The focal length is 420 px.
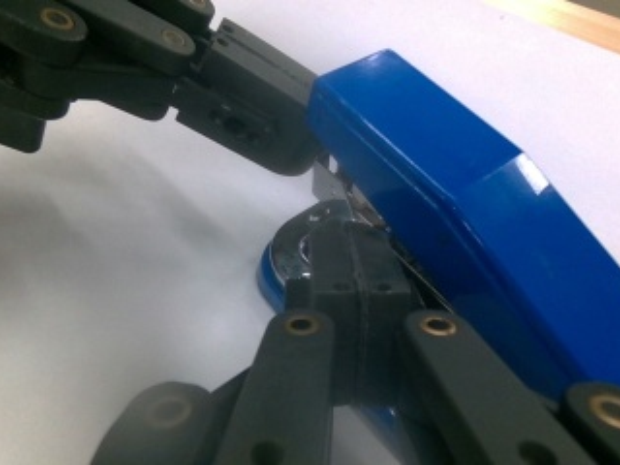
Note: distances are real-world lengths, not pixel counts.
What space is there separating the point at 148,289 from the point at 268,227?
1.74 inches

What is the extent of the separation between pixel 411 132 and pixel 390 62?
0.067ft

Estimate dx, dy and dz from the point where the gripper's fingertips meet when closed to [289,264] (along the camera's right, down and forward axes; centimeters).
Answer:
(-1.3, 0.2, 0.1)

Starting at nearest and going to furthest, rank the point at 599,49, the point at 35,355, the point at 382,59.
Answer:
the point at 382,59 → the point at 35,355 → the point at 599,49

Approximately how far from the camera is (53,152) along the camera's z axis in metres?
0.174

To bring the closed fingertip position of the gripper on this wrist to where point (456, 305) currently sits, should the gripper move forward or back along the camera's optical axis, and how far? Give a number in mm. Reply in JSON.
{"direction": "back", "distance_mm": 37}

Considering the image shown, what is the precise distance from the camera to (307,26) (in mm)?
244

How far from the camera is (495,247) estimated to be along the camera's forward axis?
0.066 meters

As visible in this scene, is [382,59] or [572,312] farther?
[382,59]

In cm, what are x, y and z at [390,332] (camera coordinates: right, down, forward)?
(1.3, 1.6, 6.7)

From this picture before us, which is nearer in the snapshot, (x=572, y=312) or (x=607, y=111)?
(x=572, y=312)

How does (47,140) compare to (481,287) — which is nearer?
(481,287)

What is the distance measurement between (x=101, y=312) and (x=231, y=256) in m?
0.043

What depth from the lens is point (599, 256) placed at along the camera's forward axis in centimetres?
6.9

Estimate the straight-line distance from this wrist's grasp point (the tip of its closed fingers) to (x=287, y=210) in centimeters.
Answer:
4.6

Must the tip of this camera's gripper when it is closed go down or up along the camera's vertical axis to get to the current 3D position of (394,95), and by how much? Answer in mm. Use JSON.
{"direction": "up", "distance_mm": 33}

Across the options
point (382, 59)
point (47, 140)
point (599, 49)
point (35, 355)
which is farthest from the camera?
point (599, 49)

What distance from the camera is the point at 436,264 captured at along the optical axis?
0.245ft

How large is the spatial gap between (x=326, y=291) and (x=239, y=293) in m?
0.070

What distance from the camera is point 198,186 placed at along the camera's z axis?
0.161 metres

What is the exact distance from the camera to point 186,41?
0.293ft

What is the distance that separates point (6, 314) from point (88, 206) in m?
0.046

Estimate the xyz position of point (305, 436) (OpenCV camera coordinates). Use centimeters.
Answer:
(-0.1, 2.1, 4.3)

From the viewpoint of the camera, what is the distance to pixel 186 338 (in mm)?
122

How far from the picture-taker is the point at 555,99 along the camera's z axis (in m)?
0.198

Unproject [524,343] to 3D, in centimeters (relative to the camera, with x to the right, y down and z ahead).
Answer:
(3.4, 1.8, 6.6)

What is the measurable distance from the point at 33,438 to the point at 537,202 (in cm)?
12.6
